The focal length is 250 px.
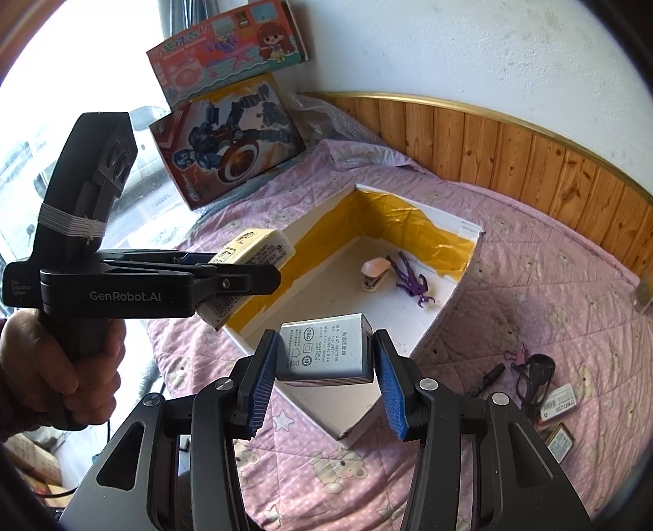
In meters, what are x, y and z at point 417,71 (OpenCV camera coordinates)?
(0.250, -0.529, 0.479)

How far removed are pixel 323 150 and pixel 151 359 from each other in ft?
2.393

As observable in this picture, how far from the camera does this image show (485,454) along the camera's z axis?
47 mm

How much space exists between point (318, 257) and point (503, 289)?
0.325 m

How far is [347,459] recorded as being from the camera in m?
0.226

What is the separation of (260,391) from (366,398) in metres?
0.240

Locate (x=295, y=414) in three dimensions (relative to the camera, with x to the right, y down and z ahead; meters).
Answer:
(-0.034, 0.177, 0.274)

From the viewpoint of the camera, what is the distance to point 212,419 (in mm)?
59

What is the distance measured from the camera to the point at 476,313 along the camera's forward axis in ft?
1.083

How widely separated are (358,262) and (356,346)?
344mm

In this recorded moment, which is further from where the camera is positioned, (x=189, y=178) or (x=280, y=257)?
(x=189, y=178)

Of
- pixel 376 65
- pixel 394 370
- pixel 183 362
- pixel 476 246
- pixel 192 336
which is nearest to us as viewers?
pixel 394 370

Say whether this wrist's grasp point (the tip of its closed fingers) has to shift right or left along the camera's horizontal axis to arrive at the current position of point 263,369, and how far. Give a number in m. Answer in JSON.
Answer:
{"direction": "left", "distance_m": 0.024}

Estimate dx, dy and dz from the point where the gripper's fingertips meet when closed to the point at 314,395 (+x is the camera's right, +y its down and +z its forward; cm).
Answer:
(-1.2, 12.0, 16.1)

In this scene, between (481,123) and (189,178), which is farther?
(189,178)

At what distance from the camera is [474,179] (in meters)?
0.563

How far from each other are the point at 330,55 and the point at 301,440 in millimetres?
988

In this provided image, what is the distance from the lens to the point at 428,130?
57.8cm

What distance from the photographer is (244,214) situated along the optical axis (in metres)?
0.613

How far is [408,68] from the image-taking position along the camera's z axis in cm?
48.9

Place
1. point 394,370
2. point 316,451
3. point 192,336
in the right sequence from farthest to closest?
point 192,336 → point 316,451 → point 394,370

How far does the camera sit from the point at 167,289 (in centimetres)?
8.8

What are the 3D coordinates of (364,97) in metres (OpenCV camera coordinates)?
(0.128, -0.543, 0.646)

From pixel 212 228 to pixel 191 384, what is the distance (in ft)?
1.362

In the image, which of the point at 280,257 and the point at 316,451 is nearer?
the point at 280,257

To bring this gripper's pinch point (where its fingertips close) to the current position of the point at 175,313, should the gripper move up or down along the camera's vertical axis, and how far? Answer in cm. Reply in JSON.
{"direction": "up", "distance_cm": 1.9}

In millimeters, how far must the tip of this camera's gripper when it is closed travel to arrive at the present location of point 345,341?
27
